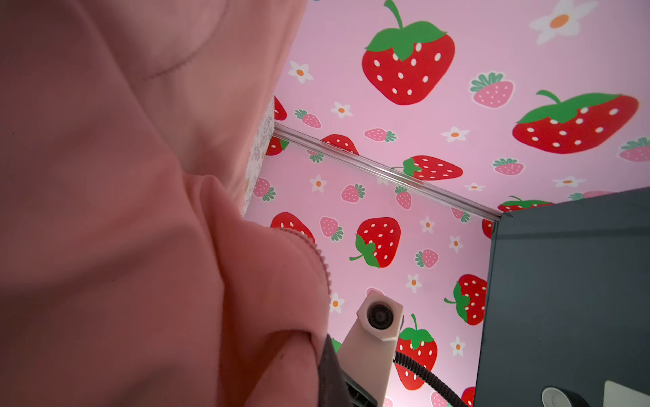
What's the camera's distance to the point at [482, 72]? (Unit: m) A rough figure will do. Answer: Around 0.42 metres
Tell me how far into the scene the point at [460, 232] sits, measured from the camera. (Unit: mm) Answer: Around 872 millimetres
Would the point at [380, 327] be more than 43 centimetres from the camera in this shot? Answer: No
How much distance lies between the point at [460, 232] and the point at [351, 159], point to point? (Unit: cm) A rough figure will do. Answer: Around 50 centimetres
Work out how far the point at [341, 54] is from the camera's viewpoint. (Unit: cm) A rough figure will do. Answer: Around 46 centimetres
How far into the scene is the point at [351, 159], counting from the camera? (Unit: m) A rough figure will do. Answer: Around 0.82 metres
